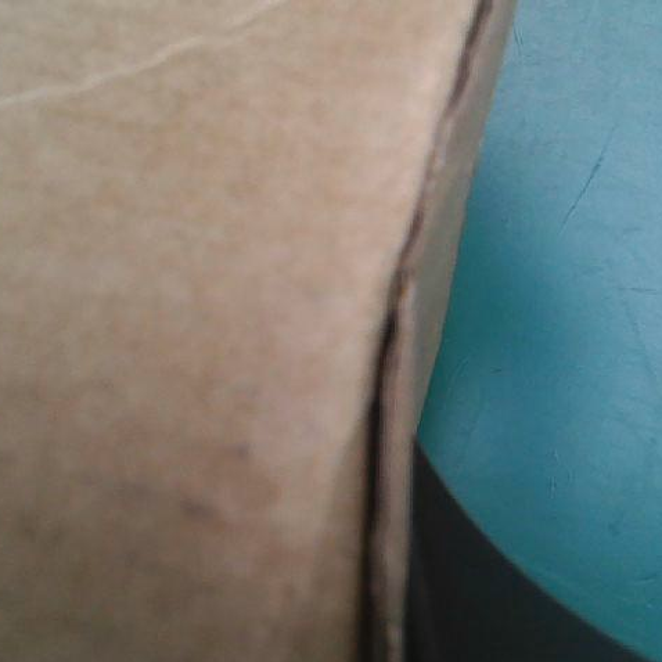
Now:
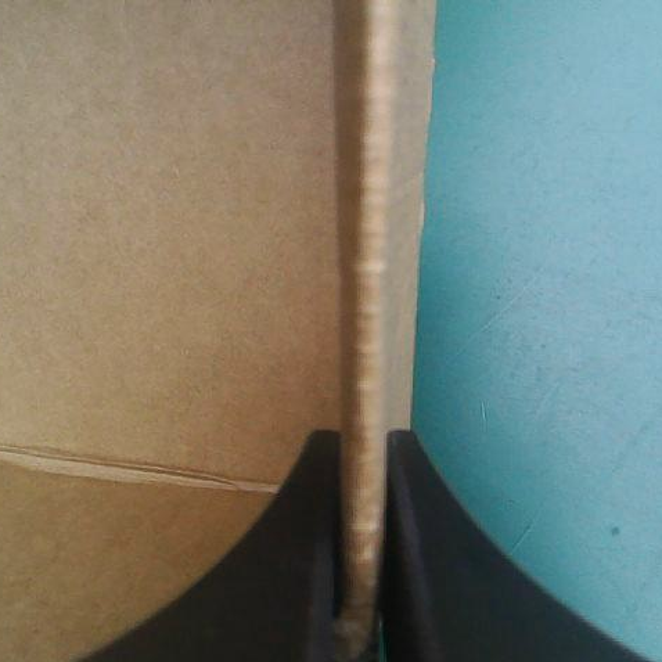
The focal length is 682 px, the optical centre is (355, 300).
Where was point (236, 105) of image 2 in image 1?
out of view
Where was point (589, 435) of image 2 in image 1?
out of view
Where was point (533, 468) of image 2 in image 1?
[595, 95]
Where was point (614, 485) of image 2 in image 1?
out of view
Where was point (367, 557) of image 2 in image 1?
moved
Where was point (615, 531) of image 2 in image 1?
out of view
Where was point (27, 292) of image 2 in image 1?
out of view
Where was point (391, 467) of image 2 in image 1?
on the gripper
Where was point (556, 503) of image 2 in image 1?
[630, 131]
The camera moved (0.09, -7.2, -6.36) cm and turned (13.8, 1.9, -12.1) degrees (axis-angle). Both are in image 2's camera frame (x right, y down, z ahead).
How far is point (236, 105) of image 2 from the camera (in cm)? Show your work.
In image 1: out of view, so can't triangulate
Depth by eye ≈ 15.7 cm
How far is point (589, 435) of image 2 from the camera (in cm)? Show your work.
In image 1: out of view, so can't triangulate
Depth by eye ≈ 31.5 cm
